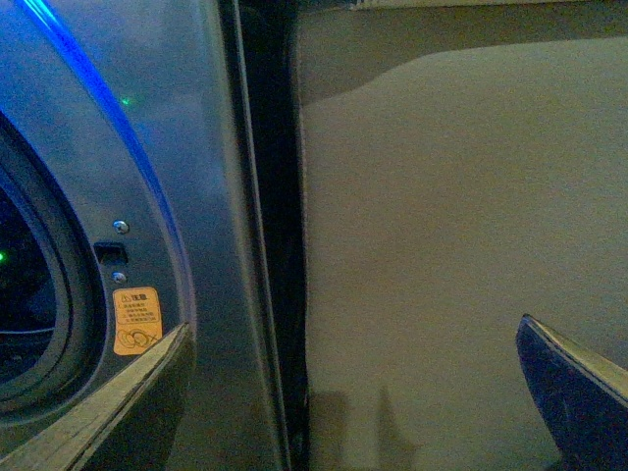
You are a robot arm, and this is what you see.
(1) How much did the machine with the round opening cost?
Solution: Can't tell from the photo.
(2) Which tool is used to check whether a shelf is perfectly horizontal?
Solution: A spirit level
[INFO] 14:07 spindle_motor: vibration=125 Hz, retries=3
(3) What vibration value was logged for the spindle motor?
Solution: The logged vibration was 125 Hz.
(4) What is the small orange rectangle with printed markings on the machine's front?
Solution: It is a label stuck to the front of the machine.
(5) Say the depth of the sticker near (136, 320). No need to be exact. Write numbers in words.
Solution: Eleven inches.
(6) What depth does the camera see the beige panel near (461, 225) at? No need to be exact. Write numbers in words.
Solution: Nine inches.
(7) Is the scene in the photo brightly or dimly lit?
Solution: The scene is dimly lit, with a lot of dark shadow.
